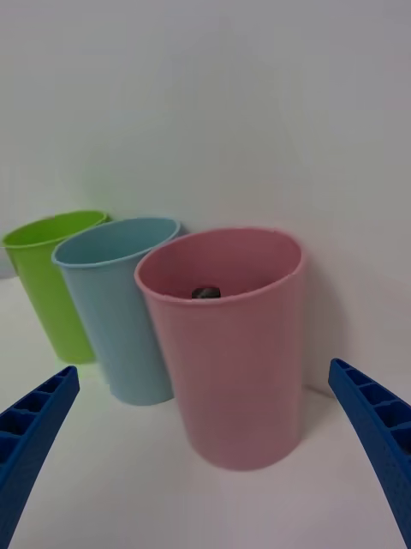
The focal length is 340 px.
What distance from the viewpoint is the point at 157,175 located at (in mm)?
459

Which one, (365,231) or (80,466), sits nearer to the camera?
(365,231)

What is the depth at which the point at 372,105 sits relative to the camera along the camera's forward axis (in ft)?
0.890

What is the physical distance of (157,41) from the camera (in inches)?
14.53

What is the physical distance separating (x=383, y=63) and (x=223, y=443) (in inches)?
14.55

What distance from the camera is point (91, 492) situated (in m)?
0.358

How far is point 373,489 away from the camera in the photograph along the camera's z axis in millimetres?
317

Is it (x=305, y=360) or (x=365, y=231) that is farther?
(x=305, y=360)

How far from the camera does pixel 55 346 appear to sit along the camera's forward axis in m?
0.559

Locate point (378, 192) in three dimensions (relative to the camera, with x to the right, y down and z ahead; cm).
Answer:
(15.6, -7.5, 29.6)

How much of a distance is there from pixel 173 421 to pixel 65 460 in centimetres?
13.5

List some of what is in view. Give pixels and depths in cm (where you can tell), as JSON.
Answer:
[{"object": "light blue bin", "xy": [120, 309], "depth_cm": 38.5}, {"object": "green bin", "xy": [56, 274]}, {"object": "pink bin", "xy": [235, 360], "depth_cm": 29.0}]

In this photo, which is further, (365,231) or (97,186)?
(97,186)

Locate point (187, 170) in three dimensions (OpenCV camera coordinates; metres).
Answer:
(-0.019, -0.134, 0.422)

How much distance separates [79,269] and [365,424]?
1.060ft

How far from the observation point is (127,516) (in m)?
0.331

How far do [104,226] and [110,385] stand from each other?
226 millimetres

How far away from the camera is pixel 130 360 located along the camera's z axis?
42.2cm
